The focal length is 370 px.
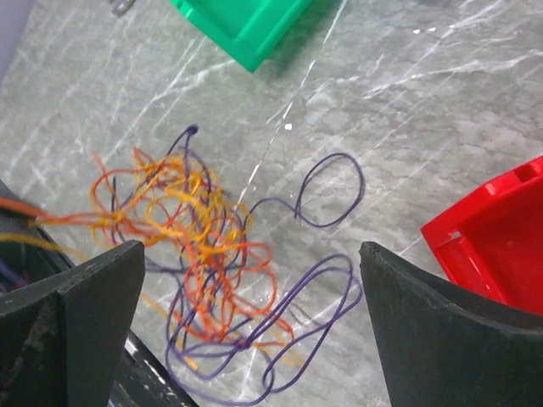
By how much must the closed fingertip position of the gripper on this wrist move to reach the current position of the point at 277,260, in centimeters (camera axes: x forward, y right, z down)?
(15.9, 1.3, 3.0)

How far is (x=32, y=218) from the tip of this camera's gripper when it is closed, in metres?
0.106

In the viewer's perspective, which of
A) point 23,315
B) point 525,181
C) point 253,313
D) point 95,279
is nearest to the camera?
point 23,315

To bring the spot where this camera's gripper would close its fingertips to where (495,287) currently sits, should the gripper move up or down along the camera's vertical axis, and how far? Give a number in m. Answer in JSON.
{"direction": "down", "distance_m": 0.027}

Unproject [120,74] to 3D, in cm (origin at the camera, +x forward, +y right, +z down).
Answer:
(43.7, -18.2, -15.6)

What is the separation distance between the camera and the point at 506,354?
0.059m

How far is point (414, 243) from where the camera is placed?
0.260 m

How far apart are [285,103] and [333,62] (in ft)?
0.173

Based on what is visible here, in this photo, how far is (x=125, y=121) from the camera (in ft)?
1.383

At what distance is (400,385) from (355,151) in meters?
0.207

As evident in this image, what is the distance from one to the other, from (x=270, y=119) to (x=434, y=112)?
13.5 centimetres

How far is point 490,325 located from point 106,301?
0.331ft

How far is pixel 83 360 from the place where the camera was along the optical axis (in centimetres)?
9.8

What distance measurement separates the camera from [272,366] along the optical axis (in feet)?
0.978

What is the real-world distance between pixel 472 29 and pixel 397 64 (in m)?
0.053

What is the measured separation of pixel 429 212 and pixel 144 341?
0.960ft

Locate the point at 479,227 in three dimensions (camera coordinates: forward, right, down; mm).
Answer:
(237, 133, 16)

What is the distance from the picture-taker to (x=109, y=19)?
462 mm

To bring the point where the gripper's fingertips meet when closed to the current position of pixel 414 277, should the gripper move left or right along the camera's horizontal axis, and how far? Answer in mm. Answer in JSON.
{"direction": "right", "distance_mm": 48}

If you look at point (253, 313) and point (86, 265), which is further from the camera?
point (253, 313)

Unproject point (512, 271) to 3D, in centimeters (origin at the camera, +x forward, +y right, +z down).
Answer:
(23.1, 15.1, 4.3)

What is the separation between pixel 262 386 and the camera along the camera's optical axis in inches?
11.82

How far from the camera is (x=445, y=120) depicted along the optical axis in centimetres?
26.0

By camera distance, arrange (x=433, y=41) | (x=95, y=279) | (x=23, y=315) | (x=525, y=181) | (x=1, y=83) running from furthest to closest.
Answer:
1. (x=1, y=83)
2. (x=433, y=41)
3. (x=525, y=181)
4. (x=95, y=279)
5. (x=23, y=315)

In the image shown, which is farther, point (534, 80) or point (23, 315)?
point (534, 80)

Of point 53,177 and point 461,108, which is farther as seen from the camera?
point 53,177

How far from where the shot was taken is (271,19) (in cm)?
29.5
